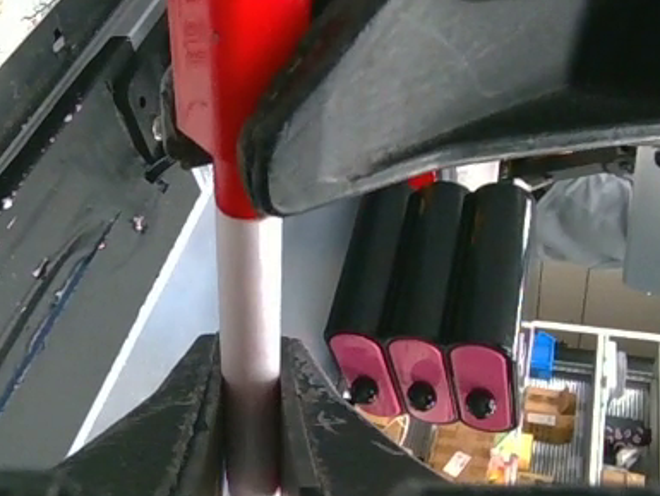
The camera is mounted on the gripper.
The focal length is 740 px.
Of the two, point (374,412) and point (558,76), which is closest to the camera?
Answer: Point (558,76).
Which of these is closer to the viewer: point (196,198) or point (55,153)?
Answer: Point (55,153).
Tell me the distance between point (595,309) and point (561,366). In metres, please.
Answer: 0.385 metres.
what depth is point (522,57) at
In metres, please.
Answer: 0.102 metres.
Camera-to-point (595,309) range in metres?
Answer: 4.439 metres.
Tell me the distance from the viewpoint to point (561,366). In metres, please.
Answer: 4.466 metres.
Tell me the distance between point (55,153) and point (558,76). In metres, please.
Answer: 0.273 metres.
